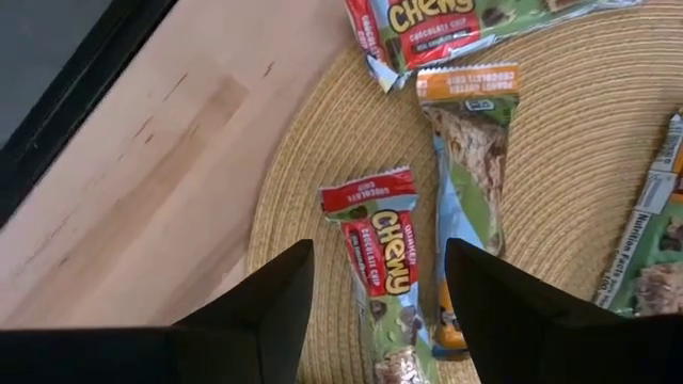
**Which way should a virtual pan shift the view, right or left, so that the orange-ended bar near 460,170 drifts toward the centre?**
Right

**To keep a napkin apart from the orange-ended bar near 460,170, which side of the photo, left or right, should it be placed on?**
Left

